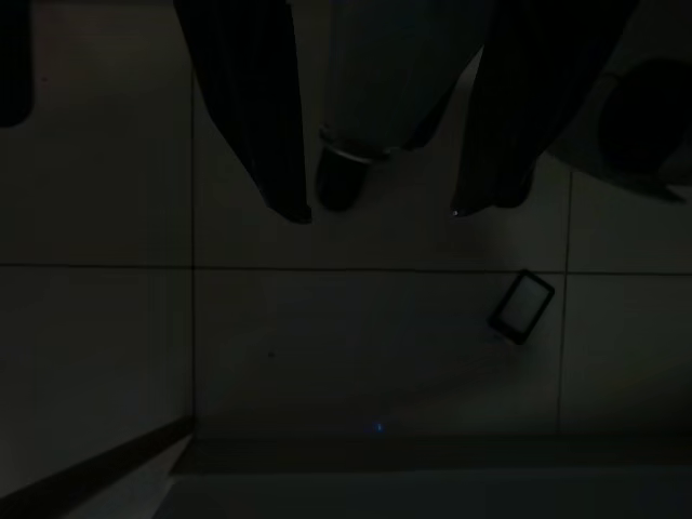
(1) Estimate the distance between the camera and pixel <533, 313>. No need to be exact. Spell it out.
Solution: Six hundred eighty-nine millimetres
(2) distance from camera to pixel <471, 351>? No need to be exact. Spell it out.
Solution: Six hundred eighty-eight millimetres
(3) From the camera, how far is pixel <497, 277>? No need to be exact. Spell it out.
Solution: Six hundred eighty-one millimetres
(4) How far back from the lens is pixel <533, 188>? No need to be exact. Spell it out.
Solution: Six hundred seventy-six millimetres
